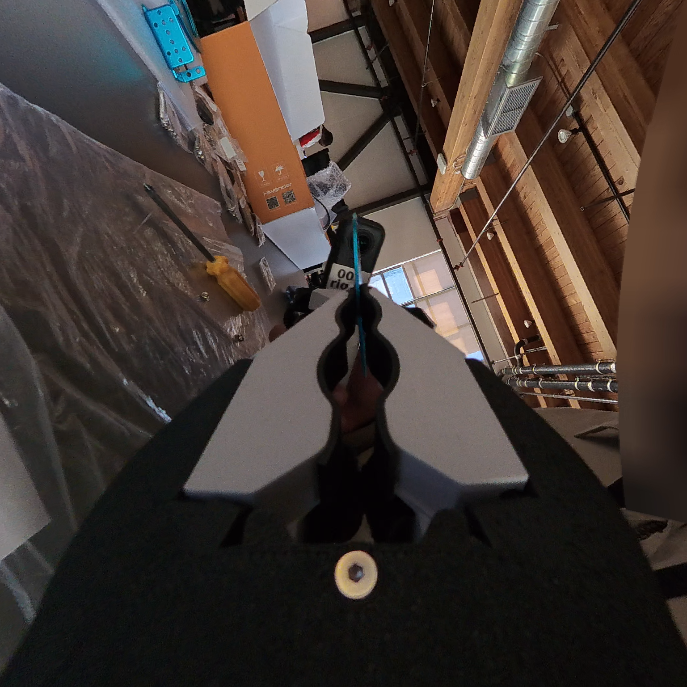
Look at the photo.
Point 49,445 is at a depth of 4.4 in.
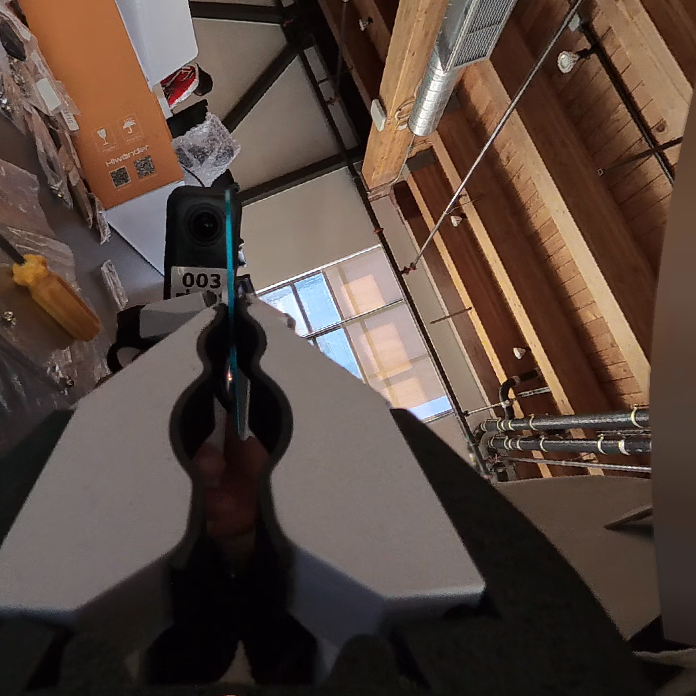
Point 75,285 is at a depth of 12.5 in.
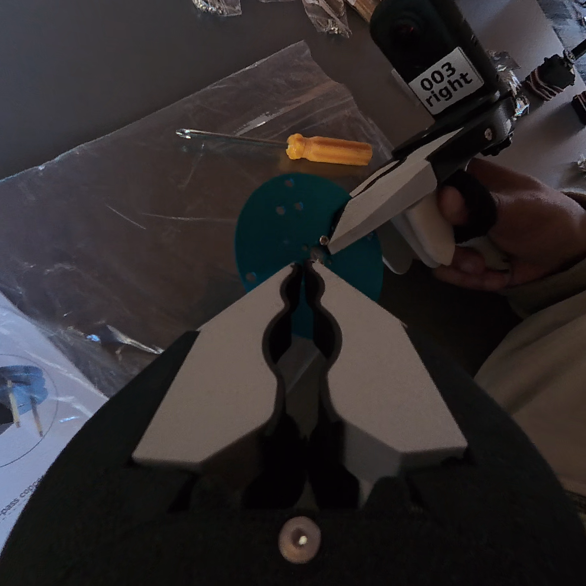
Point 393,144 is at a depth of 12.0 in.
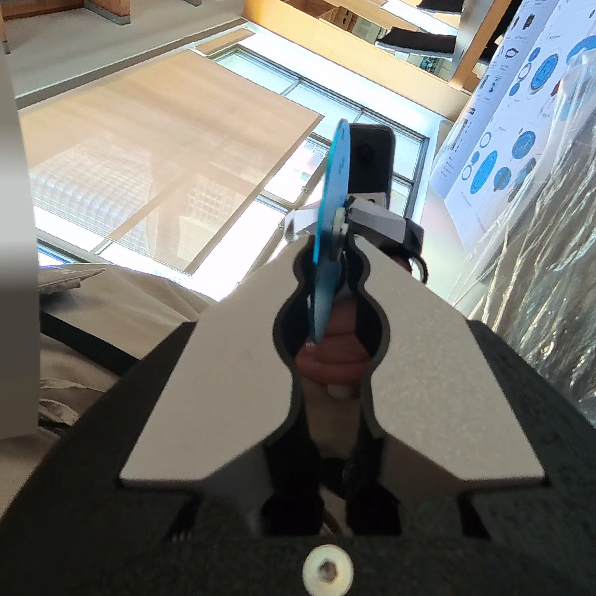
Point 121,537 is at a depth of 2.4 in.
